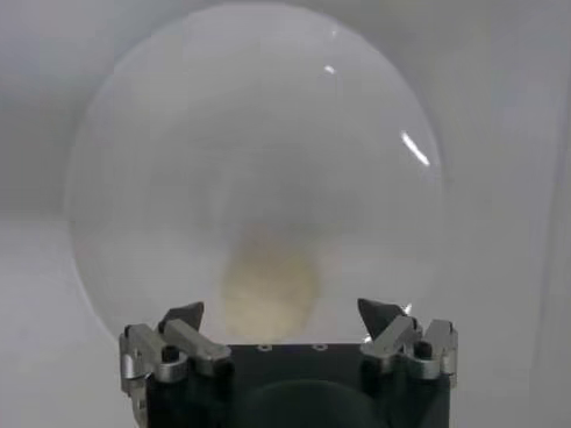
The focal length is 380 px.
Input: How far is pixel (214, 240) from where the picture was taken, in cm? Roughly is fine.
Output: 31 centimetres
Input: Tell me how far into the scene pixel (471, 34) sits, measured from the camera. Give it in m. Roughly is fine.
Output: 0.39 metres
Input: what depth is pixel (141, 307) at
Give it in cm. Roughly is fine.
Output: 28 centimetres
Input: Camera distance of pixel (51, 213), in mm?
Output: 275 millimetres
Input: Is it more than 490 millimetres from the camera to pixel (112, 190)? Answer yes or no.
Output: No
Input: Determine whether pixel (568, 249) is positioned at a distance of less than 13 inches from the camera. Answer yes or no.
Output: No
